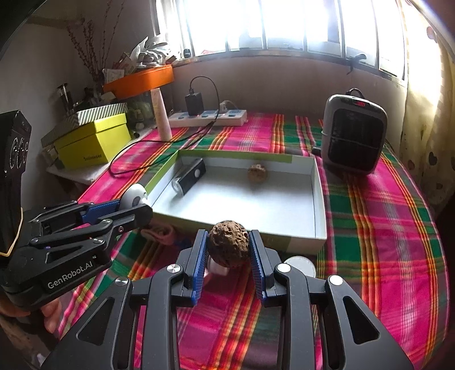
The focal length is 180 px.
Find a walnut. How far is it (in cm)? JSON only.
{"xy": [228, 244], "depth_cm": 10.1}
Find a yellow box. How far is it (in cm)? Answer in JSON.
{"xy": [95, 143], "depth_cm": 36.6}
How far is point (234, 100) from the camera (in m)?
0.582
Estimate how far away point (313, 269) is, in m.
0.131
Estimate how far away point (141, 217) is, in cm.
13.8
